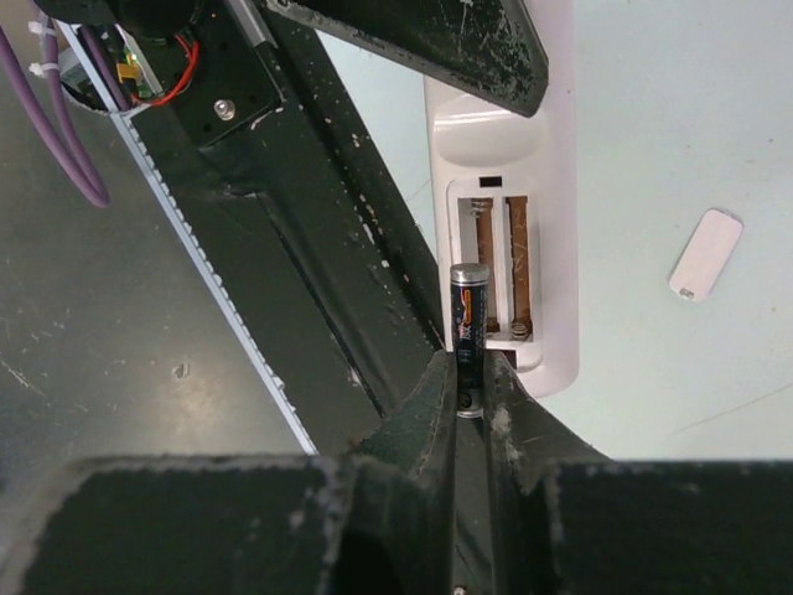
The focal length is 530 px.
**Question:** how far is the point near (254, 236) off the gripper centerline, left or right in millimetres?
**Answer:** left 158 mm

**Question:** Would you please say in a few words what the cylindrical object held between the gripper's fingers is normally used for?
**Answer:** Powering small electronic devices

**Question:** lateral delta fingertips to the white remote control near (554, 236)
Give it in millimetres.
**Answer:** right 24 mm

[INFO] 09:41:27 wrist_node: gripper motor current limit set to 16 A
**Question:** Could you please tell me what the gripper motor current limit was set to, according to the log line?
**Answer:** The gripper motor current limit was set to 16 A.

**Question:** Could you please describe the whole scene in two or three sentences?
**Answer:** A dark gripper holds a black and silver battery above a white remote control whose battery compartment is open and empty. A small flat cover lies on the pale surface to the right. On the left are black metal parts, purple cables and some exposed electronics.

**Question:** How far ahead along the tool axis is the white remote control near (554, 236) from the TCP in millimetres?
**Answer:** 31 mm

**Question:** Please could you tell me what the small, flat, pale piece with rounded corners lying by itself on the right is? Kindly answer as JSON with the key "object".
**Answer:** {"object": "battery compartment cover"}

